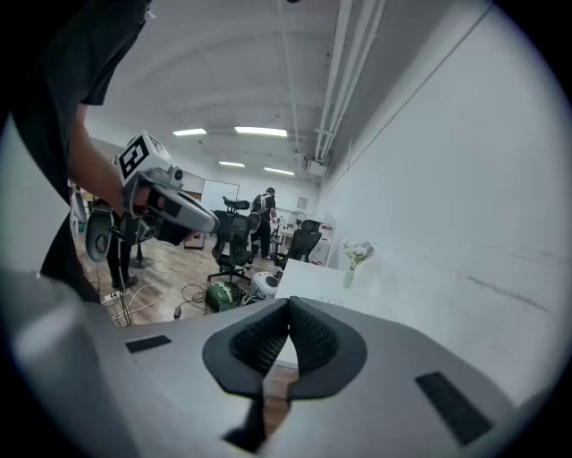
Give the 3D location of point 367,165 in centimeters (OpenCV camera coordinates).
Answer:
(92.9, -74.4, 132.7)

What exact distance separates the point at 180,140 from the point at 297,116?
4.101 meters

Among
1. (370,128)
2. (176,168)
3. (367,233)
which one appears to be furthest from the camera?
(370,128)

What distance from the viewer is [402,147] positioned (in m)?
0.704

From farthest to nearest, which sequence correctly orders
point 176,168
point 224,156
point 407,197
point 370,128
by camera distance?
1. point 224,156
2. point 370,128
3. point 407,197
4. point 176,168

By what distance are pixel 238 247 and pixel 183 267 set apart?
3.777 feet

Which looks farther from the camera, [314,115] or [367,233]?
[314,115]

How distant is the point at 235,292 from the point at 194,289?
621 millimetres

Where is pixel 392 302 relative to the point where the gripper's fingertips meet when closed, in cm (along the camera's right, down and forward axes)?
(58.2, 33.7, 46.3)

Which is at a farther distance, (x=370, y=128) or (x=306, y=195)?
(x=306, y=195)

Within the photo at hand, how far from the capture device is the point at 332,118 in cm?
181.3

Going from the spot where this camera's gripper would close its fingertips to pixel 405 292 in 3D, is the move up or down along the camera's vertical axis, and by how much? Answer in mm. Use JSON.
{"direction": "down", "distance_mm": 257}

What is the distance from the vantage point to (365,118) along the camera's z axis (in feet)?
4.834

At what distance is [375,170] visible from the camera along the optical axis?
43.97 inches

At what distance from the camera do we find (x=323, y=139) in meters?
2.851

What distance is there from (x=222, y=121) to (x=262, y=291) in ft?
13.483

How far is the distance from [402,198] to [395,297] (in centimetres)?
59.8

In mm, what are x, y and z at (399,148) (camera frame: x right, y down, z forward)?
(844, -622, 745)

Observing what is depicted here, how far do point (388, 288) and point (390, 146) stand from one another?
44.09 inches

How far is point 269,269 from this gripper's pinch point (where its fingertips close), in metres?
2.876

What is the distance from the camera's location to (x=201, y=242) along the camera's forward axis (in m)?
2.859

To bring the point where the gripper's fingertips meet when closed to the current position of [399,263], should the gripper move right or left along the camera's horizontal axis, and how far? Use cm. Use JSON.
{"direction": "right", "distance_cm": 63.8}

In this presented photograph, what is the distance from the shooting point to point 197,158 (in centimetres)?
435.1

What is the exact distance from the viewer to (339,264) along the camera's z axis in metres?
1.646

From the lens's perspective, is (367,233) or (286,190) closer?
(367,233)

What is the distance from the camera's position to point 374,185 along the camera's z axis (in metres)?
1.121

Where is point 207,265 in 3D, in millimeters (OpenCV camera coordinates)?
(-1443, 630, 2229)
